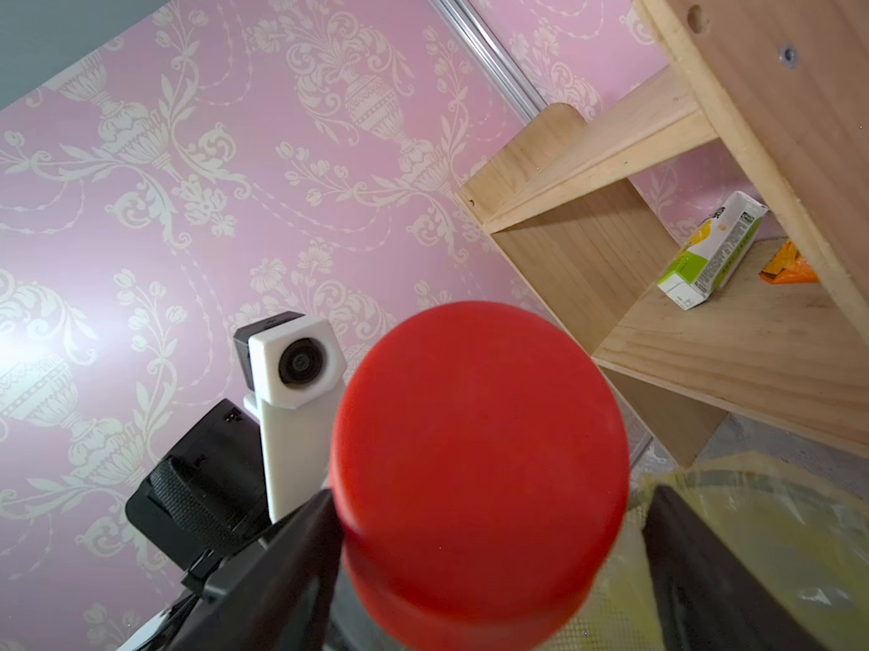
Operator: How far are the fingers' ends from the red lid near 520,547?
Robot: Roughly 0.7 in.
